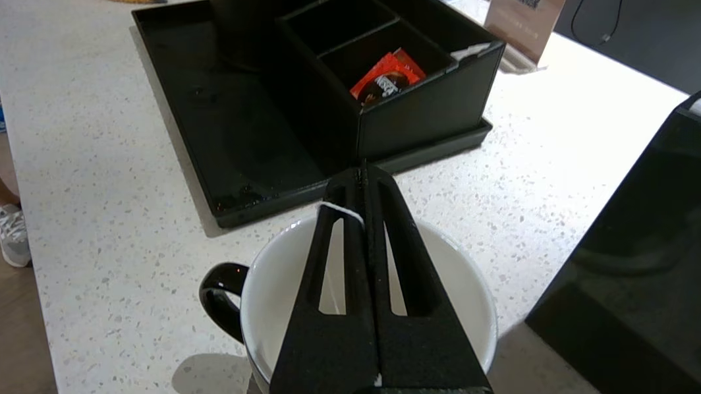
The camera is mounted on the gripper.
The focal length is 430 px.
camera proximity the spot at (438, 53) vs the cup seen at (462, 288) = cup seen at (462, 288)
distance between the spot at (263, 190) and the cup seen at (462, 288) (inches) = 7.8
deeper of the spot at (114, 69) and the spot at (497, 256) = spot at (114, 69)
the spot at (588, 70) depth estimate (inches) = 18.9
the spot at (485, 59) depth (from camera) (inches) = 12.2
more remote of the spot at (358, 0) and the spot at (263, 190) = spot at (358, 0)
